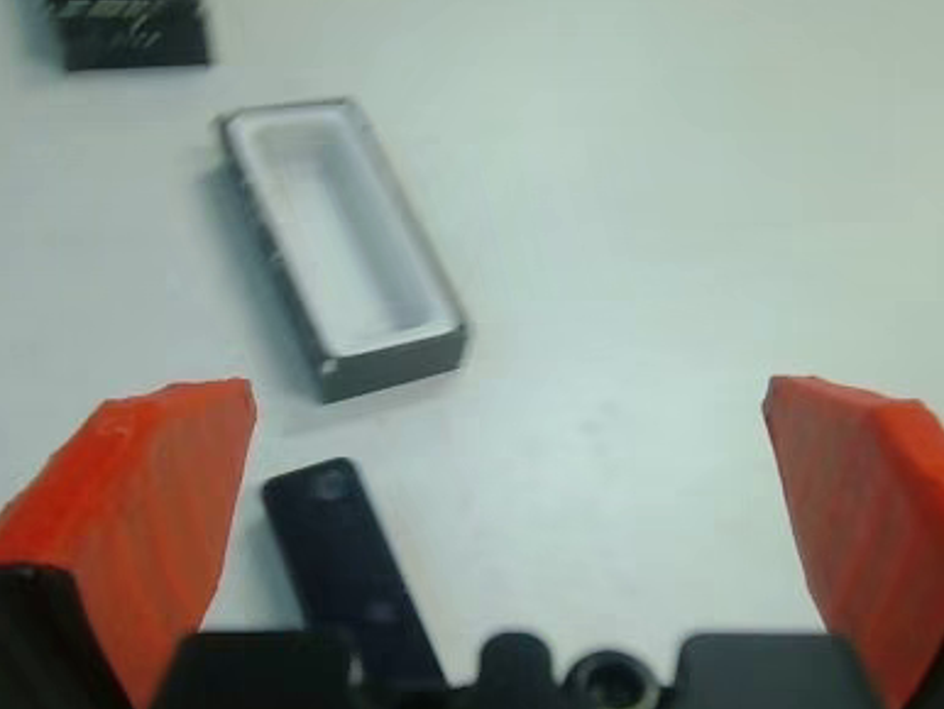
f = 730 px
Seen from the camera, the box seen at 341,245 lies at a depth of 244 mm.
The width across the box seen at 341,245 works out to 48 mm.
